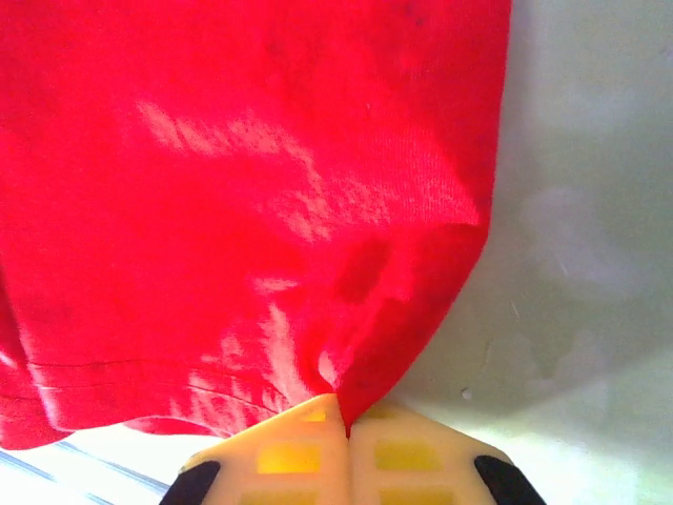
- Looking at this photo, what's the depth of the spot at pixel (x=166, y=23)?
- Roughly 91 millimeters.
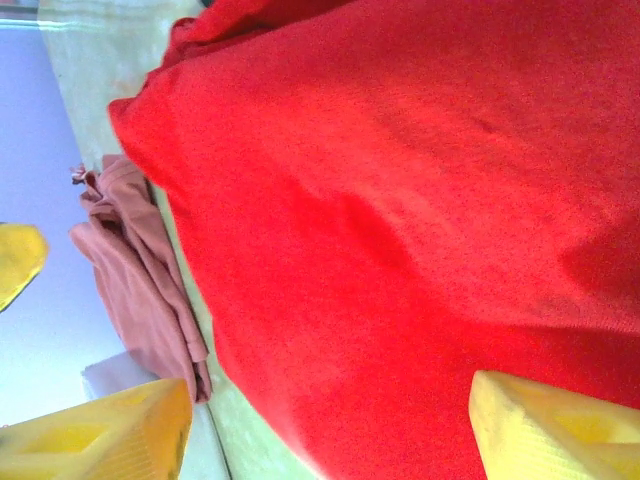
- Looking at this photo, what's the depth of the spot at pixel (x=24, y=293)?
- Roughly 570 millimeters.
